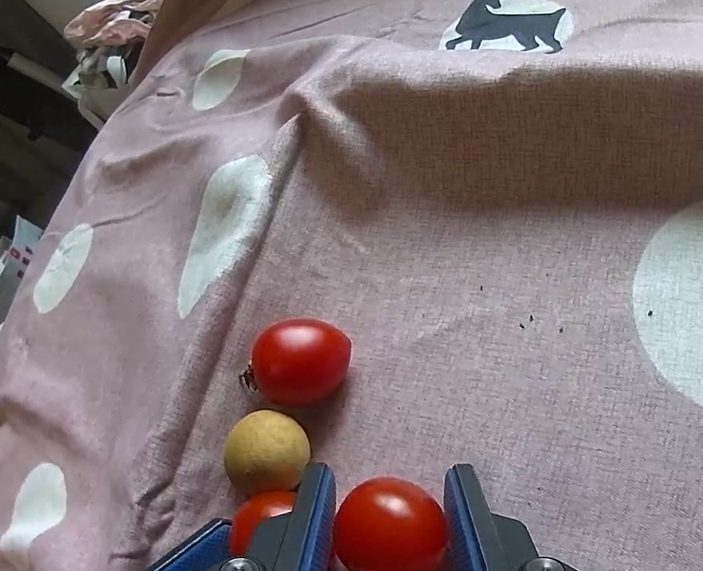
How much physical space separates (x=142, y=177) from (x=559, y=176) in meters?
0.26

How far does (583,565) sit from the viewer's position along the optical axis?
94 mm

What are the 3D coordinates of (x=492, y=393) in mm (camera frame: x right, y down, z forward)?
(39, 30, 129)

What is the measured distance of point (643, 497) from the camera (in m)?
0.10

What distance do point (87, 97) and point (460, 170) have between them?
604 millimetres

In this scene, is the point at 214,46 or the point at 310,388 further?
the point at 214,46

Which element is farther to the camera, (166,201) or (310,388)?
(166,201)

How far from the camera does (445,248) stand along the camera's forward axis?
163mm

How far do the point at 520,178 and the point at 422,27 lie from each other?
0.14 meters

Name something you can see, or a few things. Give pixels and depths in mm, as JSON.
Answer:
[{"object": "tablecloth", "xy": [550, 204], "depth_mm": 150}]

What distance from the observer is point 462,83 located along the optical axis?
0.15 m

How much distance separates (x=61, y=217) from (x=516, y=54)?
365 millimetres

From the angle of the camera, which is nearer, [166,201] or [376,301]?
[376,301]

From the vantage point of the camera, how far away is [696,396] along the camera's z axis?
3.95 inches

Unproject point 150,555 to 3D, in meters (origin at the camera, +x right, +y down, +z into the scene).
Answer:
(-0.065, 0.081, 0.128)

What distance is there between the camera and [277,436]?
0.446ft

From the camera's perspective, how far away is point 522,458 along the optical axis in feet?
0.38

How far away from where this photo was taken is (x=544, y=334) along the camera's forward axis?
0.13 meters
